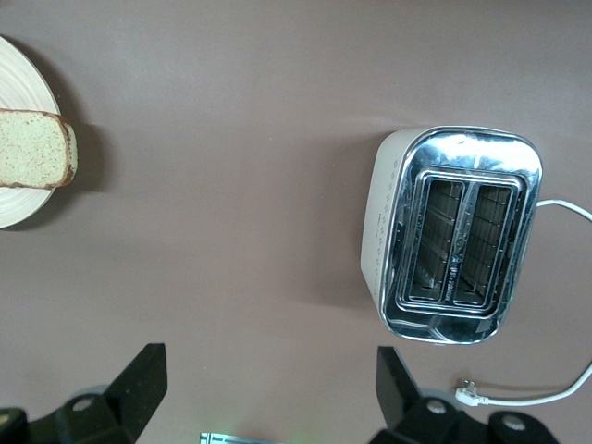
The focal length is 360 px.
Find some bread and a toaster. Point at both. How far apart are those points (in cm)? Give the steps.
Bread: at (38, 141), depth ≈ 50.5 cm
Toaster: at (453, 198), depth ≈ 40.7 cm
Offset across the image ≈ 55.4 cm
Depth offset = 50.5 - 40.7 = 9.8 cm
Total distance = √(offset across the image² + depth offset²) = √(55.4² + 9.8²) = 56.3 cm
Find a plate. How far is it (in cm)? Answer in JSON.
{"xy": [25, 90], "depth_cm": 51.8}
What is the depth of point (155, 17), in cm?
51.6
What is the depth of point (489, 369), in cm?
63.8
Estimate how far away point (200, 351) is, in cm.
64.3
